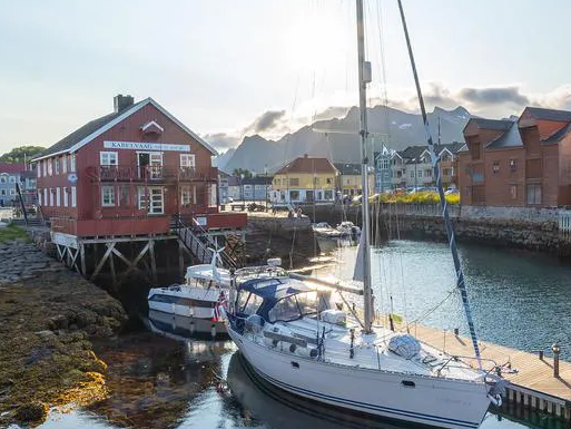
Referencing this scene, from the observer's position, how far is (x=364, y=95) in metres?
18.6

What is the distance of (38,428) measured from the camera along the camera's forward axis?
62.1 feet

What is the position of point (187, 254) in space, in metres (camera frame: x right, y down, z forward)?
(-6.58, 2.89, 46.99)

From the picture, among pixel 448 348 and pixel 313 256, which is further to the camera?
pixel 313 256

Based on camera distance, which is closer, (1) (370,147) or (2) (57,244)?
(1) (370,147)

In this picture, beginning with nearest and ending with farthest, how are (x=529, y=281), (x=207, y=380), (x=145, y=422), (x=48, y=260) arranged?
(x=145, y=422), (x=207, y=380), (x=529, y=281), (x=48, y=260)

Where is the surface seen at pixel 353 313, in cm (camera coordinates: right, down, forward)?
(251, 354, 2201)

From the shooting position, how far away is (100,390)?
858 inches

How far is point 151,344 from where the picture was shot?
2804cm

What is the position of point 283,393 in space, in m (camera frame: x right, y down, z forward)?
(0.06, 5.68, 20.03)

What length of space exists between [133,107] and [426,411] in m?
37.6

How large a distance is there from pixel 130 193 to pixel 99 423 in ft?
99.0

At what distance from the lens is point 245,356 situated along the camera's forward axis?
73.5 feet

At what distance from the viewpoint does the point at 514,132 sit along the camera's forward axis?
69.4m

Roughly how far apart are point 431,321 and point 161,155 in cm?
2721

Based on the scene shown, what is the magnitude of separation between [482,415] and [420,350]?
99.0 inches

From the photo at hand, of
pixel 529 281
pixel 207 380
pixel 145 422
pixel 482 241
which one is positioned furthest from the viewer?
pixel 482 241

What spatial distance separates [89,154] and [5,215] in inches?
1630

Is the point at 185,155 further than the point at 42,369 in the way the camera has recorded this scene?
Yes

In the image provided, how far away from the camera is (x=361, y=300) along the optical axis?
98.2 feet

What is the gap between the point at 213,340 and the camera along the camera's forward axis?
94.8ft

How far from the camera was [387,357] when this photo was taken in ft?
54.4

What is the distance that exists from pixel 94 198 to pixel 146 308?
13.5 metres
